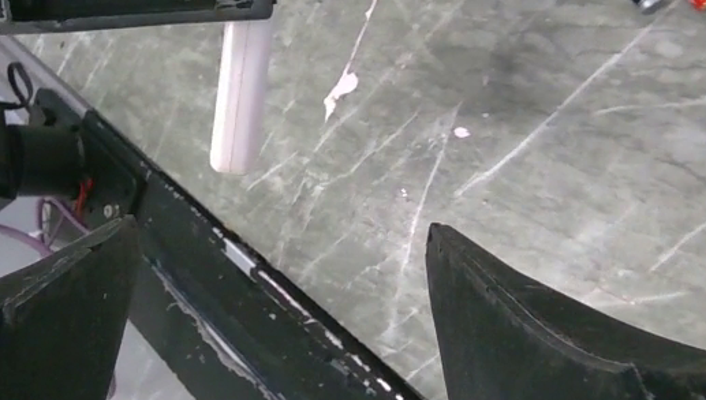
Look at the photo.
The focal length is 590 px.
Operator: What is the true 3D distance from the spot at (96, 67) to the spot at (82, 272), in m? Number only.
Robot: 0.465
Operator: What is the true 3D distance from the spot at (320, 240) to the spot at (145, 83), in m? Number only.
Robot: 0.220
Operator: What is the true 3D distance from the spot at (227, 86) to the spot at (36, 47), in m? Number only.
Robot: 0.497
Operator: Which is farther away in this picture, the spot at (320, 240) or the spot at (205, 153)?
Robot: spot at (205, 153)
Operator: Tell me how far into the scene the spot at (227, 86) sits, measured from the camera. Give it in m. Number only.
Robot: 0.198
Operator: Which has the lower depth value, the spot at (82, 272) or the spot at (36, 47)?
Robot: spot at (82, 272)
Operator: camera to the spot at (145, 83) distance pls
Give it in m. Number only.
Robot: 0.471
